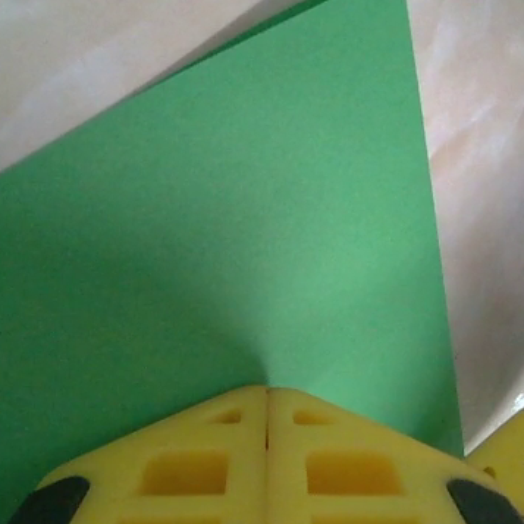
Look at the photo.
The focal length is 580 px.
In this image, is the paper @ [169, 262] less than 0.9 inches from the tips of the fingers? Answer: no
